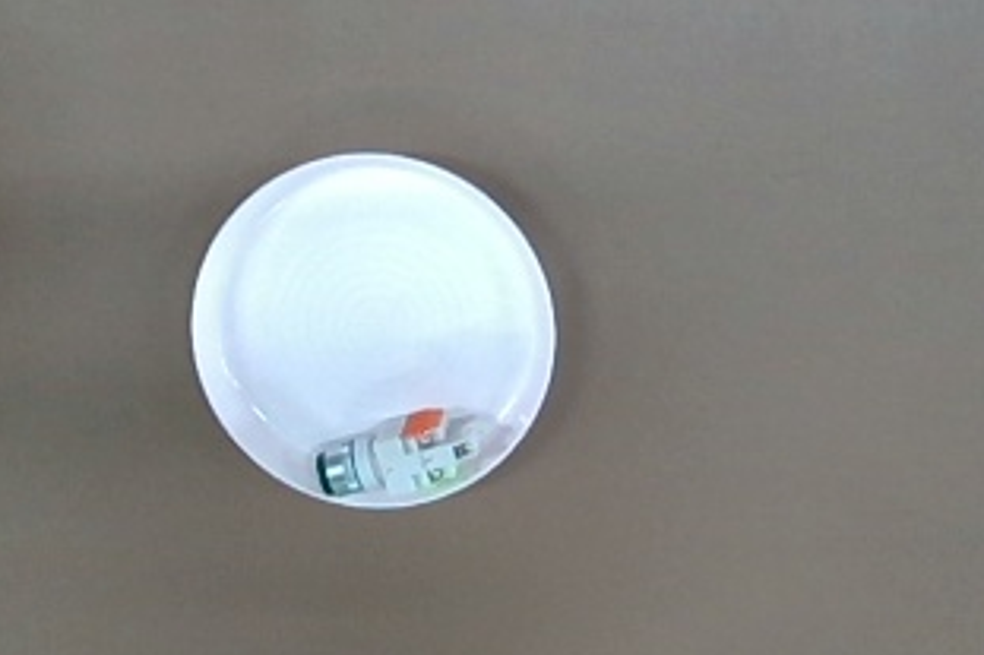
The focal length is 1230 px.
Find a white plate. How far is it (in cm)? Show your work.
Pixel: (365, 295)
Edge pixels: (194, 327), (552, 327)
Size in pixels = 552 − 194 = 358 px
Real size ≈ 18.2 cm
Depth = focal length × real size ÷ size in pixels = 1230 × 18.2 ÷ 358 = 62.5 cm
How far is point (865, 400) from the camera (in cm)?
63.3
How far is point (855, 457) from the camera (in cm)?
63.8
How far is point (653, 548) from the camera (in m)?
0.652
